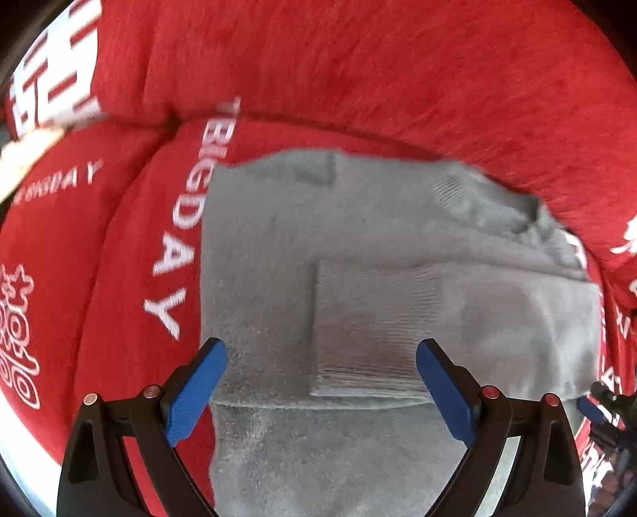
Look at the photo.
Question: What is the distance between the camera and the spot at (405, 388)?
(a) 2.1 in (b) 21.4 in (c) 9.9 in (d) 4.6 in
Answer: (d)

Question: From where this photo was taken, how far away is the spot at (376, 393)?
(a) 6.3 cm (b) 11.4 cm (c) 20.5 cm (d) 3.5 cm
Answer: (b)

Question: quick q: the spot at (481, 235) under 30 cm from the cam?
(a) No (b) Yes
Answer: (b)

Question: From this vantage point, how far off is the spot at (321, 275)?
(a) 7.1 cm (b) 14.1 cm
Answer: (b)

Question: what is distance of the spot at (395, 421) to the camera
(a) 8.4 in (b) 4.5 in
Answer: (b)

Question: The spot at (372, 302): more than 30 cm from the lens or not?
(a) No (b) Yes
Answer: (a)

